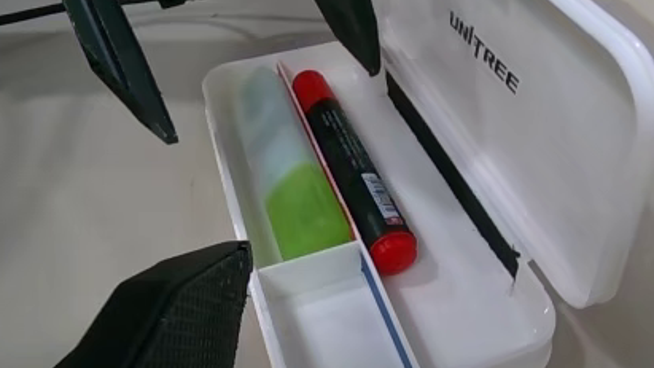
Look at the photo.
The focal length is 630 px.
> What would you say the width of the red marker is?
1.6 cm
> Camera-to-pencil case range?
23.7 cm
